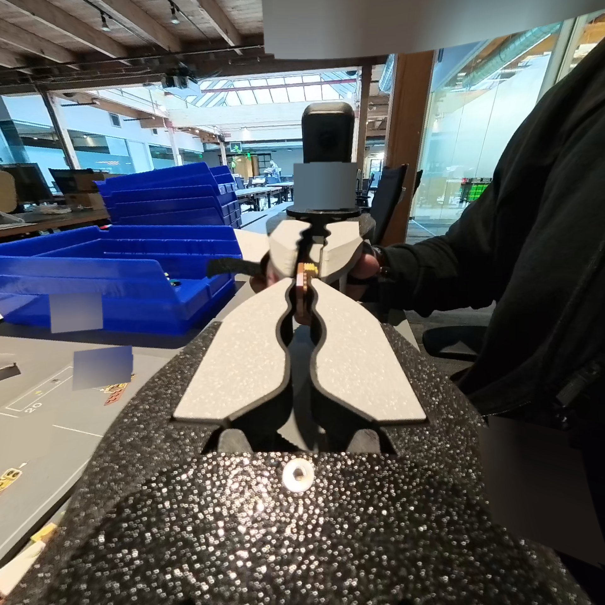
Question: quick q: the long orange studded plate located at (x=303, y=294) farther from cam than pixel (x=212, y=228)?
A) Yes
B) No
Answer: B

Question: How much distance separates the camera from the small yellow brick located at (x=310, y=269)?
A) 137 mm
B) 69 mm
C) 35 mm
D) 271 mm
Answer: A

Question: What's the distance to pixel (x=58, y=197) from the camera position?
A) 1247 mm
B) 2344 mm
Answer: B

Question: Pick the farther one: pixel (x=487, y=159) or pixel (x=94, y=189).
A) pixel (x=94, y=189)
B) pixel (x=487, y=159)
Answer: B

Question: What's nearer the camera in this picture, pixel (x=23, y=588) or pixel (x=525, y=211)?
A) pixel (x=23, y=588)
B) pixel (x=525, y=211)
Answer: A

